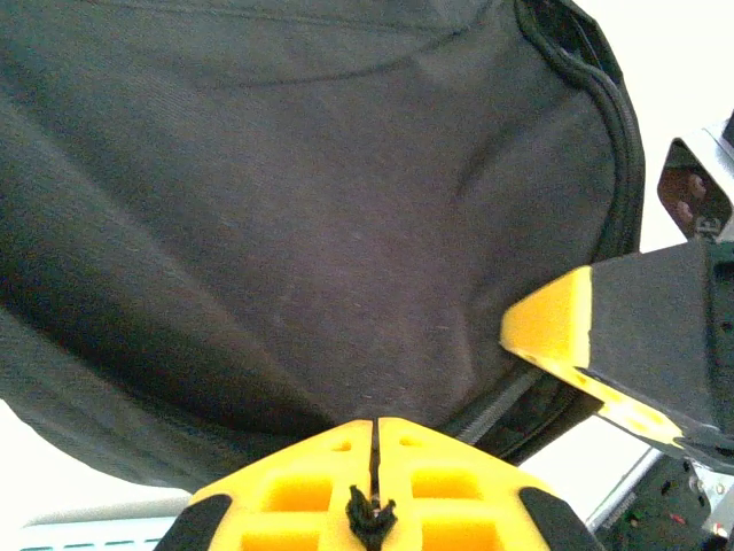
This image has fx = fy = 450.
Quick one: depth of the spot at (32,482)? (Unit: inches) about 8.5 in
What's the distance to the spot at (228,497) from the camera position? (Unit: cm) about 6.3 cm
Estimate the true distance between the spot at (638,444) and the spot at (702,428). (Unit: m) about 0.333 m
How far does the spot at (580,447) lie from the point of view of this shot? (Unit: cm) about 37.0 cm
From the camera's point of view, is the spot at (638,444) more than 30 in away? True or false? false
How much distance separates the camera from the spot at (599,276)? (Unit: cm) about 14.4 cm
